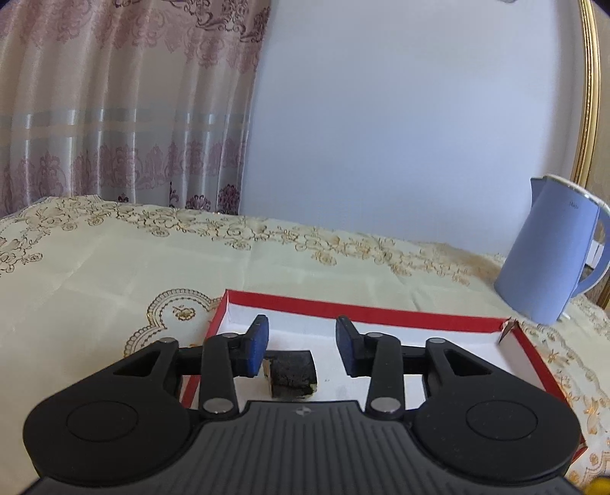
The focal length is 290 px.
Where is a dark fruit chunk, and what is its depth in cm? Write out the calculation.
Location: (292, 373)
Edges: (265, 376), (316, 371)
Span in pixels = √((316 - 265)² + (376 - 371)²) = 51 px
True span ≈ 3.3 cm
Depth = focal length · true span / span in pixels = 290 · 3.3 / 51 = 18.8 cm
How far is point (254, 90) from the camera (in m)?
1.029
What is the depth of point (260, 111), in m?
1.059
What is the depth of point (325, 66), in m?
0.911
